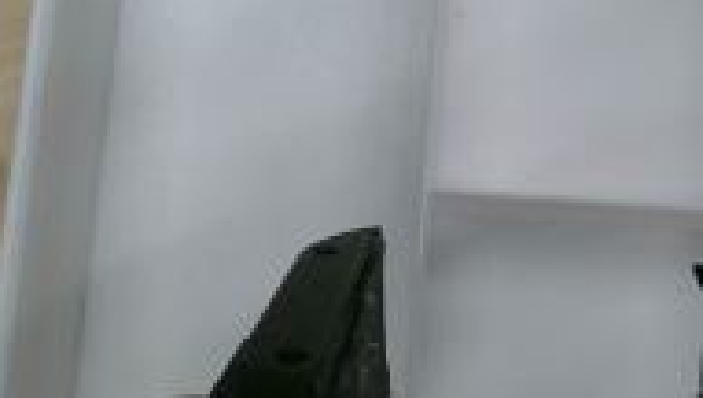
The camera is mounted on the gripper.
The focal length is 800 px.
distance from camera to pixel x=388, y=127 = 0.187 m
distance from camera to pixel x=480, y=318 = 0.177 m
distance from camera to pixel x=572, y=189 = 0.180 m
distance from camera to pixel x=612, y=149 = 0.180 m
